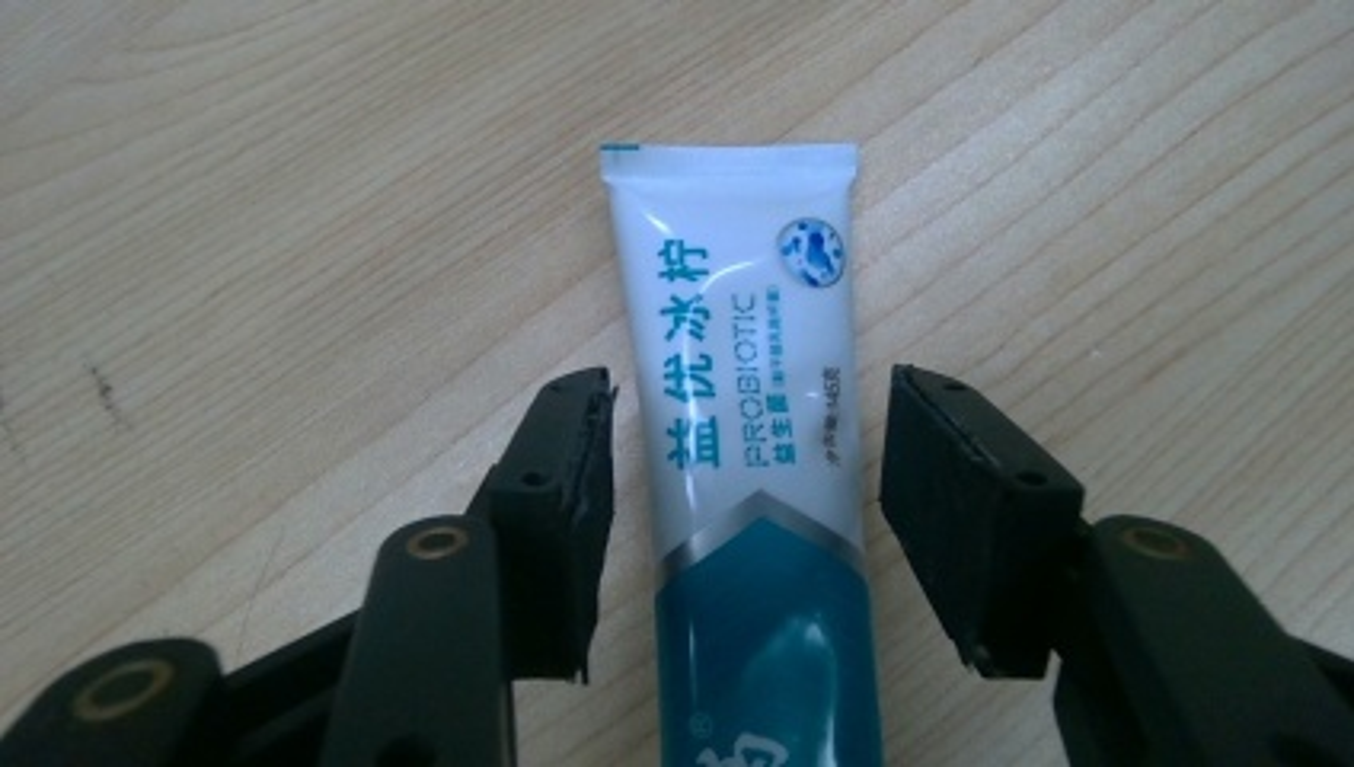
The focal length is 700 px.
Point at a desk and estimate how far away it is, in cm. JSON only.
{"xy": [241, 241], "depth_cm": 14.1}
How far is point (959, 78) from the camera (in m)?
0.13
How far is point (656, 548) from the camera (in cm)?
10.9
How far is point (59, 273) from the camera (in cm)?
14.4
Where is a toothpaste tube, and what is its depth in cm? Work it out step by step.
Position in the image: (752, 480)
Edge pixels: (647, 460), (857, 449)
Span in pixels = √((857 - 647)² + (460 - 449)²) = 210 px
Real span ≈ 3.4 cm
Depth = focal length · real span / span in pixels = 700 · 3.4 / 210 = 11.3 cm
